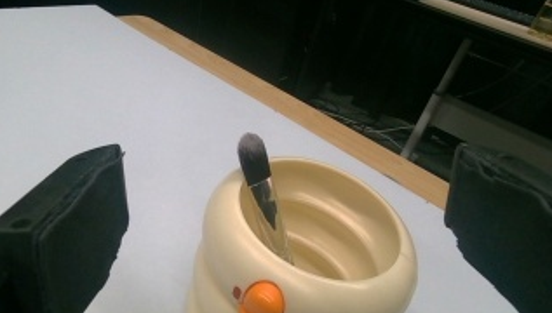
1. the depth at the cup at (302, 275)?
148 millimetres
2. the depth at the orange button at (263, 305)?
143 millimetres
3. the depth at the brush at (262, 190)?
185 millimetres
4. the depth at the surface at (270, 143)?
408 millimetres
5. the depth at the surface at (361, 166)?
417 millimetres
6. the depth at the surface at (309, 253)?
249 millimetres
